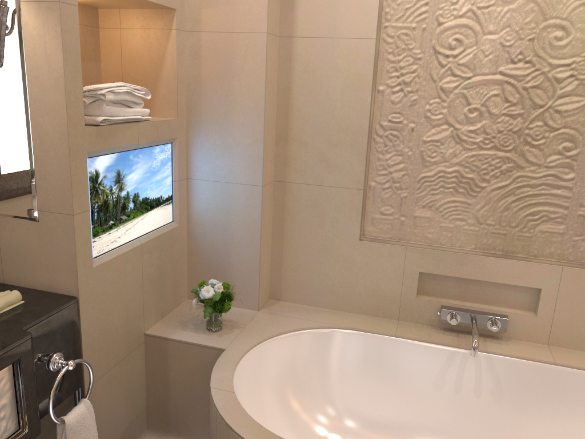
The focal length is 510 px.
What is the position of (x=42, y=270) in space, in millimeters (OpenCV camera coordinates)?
(-850, 172, 1722)

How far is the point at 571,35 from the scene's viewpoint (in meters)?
1.93

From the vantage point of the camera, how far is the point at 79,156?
1.62 m

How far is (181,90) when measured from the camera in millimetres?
2201

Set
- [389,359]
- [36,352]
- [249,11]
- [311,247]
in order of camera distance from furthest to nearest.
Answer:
[311,247], [389,359], [249,11], [36,352]

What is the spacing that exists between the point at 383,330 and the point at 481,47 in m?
1.26

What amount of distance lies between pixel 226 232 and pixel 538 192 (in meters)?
1.35

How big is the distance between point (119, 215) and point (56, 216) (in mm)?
279

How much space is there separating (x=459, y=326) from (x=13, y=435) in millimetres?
1769

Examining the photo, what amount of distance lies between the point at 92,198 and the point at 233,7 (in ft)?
3.22

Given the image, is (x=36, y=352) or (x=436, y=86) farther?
(x=436, y=86)

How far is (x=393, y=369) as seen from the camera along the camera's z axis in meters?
2.21

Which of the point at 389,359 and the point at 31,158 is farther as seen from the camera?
the point at 389,359

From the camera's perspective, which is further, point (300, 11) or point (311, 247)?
point (311, 247)

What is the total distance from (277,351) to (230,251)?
51cm

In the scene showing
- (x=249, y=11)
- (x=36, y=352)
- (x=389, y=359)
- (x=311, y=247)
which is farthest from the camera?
(x=311, y=247)

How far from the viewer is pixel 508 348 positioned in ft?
7.06

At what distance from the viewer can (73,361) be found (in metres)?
1.60

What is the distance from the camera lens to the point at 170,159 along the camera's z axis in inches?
87.3

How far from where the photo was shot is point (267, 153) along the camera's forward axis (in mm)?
2244

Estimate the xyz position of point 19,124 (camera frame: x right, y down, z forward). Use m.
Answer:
(-0.86, -0.30, 1.60)

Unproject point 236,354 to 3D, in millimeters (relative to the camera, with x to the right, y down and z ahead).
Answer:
(-223, 532, 2005)

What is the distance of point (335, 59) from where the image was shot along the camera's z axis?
2.17m
